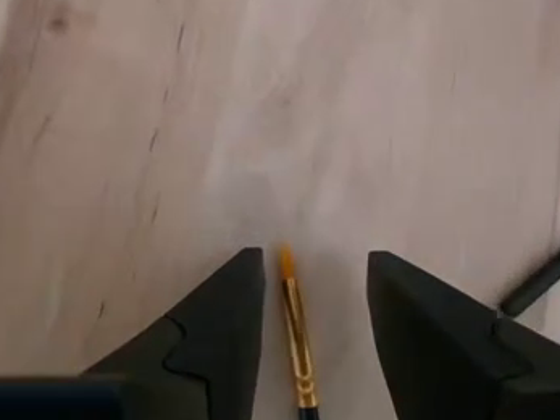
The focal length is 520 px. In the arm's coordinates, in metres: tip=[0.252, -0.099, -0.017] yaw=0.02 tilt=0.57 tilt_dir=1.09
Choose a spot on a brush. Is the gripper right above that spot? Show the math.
Brush: at (297, 352)
Where the gripper would land: (317, 278)
Gap right in the picture ≈ -0.007 m
Gap up in the picture ≈ -0.013 m
Picture right, in the arm's axes = (cos(yaw), sin(yaw)) = (cos(0.02), sin(0.02)) = (1.000, 0.020)
Picture up, in the arm's axes = (-sin(yaw), cos(yaw)) = (-0.020, 1.000)
Move = gap right * picture right + gap up * picture up = -0.007 * (1.000, 0.020) + (-0.013) * (-0.020, 1.000) = (-0.007, -0.013) m
Goal = tip + move = (0.252, -0.099) + (-0.007, -0.013) = (0.245, -0.112) m
Distance to move = sqrt((-0.007)^2 + (-0.013)^2) = 0.015 m
Lined up (within 0.02 m)? 0.015 < 0.02, so yes
